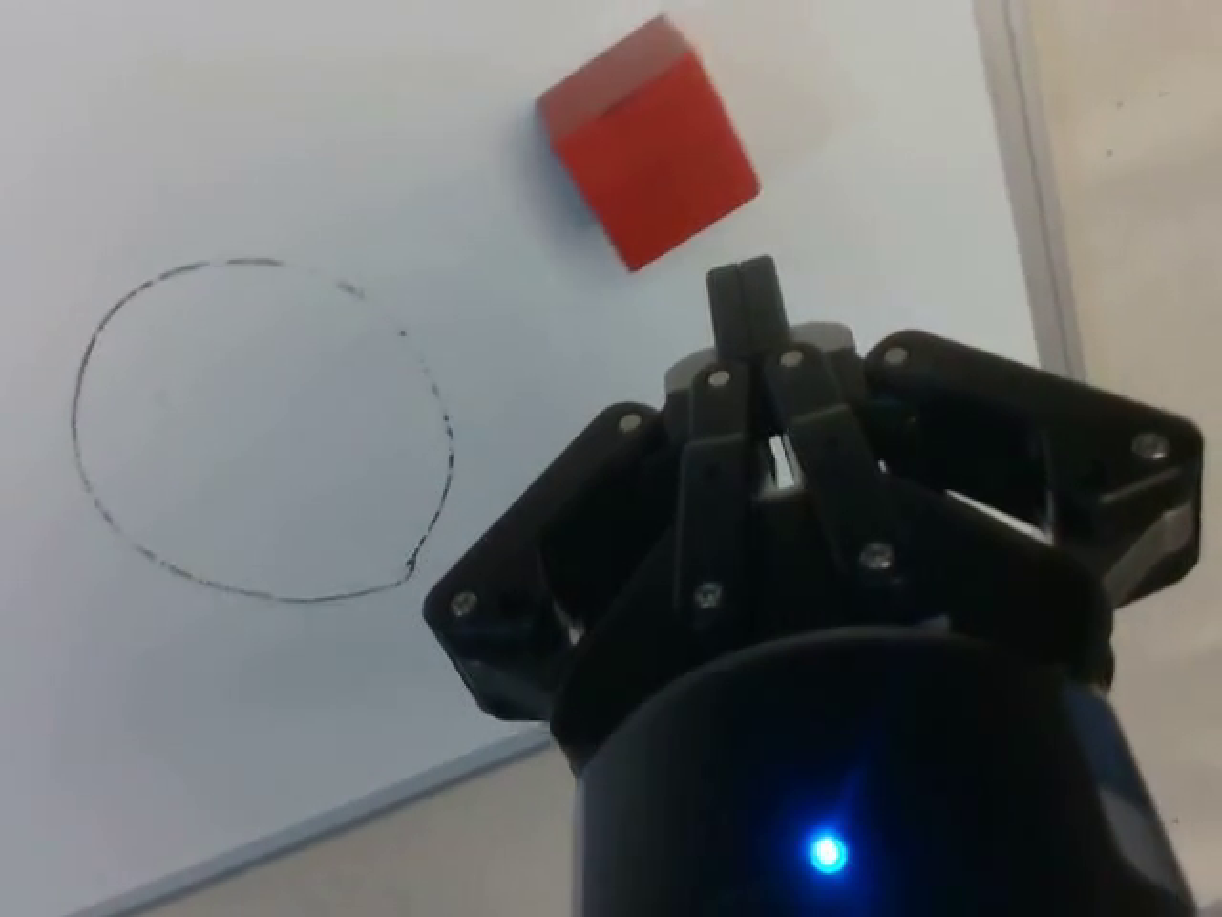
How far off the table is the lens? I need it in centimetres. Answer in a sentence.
The camera is at 38.5 centimeters.
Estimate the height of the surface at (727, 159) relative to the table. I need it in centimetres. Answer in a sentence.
Its height is 5.0 centimeters.
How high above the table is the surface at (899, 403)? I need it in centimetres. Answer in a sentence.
It's 23.5 centimeters up.
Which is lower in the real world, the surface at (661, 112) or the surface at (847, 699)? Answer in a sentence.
The surface at (661, 112) is lower.
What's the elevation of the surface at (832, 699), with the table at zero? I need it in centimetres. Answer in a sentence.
It's 30.8 centimeters up.
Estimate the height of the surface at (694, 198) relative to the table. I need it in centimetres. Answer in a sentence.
Its height is 5.0 centimeters.
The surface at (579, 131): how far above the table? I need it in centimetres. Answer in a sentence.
It's 5.1 centimeters up.
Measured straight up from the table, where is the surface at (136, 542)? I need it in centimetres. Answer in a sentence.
It's 0.0 centimeters up.
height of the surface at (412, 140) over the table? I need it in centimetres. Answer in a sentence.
Its height is 0.0 centimeters.
